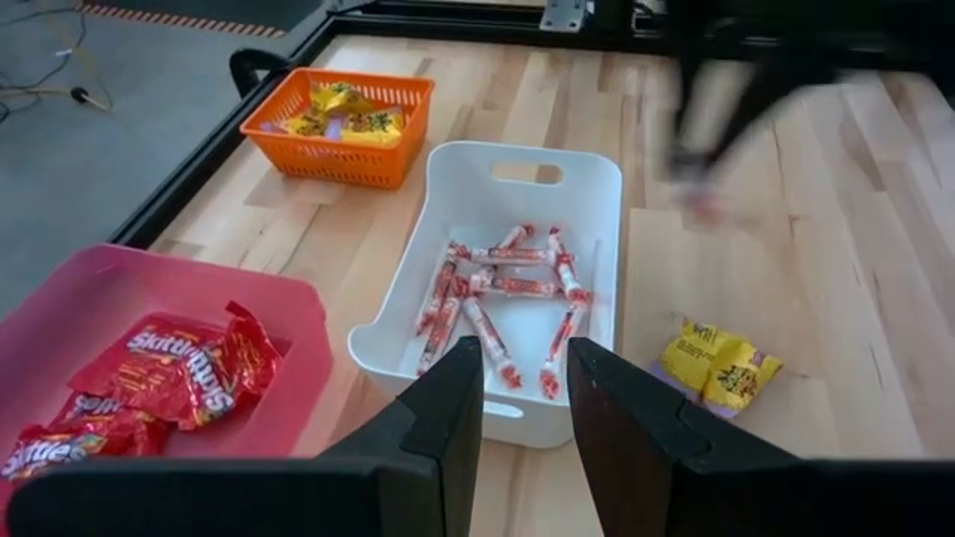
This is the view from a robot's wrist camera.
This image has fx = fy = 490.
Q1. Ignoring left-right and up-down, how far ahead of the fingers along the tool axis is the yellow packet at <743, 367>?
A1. approx. 6.4 in

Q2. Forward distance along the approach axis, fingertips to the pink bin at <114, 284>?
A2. approx. 8.8 in

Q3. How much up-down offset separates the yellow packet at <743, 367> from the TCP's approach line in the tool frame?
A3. down 4.0 in

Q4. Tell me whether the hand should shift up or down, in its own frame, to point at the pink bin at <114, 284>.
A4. down

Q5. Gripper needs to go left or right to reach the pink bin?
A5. left

